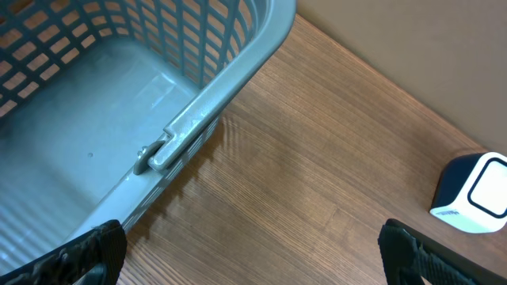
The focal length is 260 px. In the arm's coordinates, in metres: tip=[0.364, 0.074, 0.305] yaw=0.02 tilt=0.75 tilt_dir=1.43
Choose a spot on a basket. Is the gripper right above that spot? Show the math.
Basket: pixel (125, 70)
Spot straight below the gripper: (221, 220)
Error right in the image ≈ -0.163 m
Error up in the image ≈ 0.224 m
Image right, in the arm's axes = (cos(yaw), sin(yaw)) = (cos(0.02), sin(0.02)) = (1.000, 0.020)
Image up, in the arm's axes = (-sin(yaw), cos(yaw)) = (-0.020, 1.000)
Move = error right × image right + error up × image up = -0.163 × (1.000, 0.020) + 0.224 × (-0.020, 1.000) = (-0.167, 0.221) m
New position = tip + move = (0.364, 0.074) + (-0.167, 0.221) = (0.197, 0.295) m
Length of the move = √((-0.167)² + 0.221²) = 0.277 m
Lined up (within 0.02 m)? 0.277 ≥ 0.02, so no
